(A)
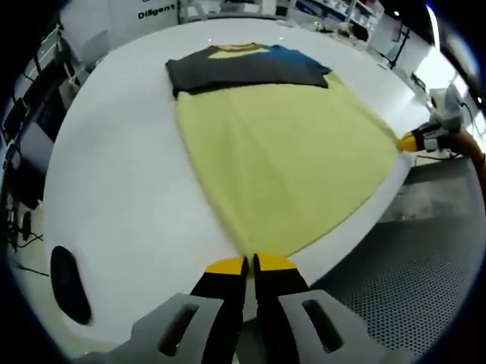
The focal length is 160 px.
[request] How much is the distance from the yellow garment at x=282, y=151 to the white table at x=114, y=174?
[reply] Approximately 0.192 m.
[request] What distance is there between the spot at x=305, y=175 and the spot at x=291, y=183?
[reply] Approximately 0.020 m.
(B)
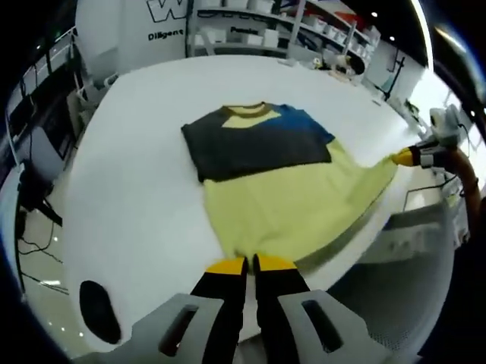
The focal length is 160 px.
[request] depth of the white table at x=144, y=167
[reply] Approximately 0.252 m.
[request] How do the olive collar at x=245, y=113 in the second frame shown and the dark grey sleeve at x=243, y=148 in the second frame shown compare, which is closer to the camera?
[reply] The dark grey sleeve.
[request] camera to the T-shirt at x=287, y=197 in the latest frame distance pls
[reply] Approximately 0.254 m.
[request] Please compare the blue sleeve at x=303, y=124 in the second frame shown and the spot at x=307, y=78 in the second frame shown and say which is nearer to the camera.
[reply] The blue sleeve at x=303, y=124 in the second frame shown.
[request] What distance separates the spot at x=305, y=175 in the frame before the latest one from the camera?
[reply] Approximately 0.157 m.
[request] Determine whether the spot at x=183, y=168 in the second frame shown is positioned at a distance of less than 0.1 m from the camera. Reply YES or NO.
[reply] NO.
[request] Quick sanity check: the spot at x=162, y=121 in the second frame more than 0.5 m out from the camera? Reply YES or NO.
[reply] NO.
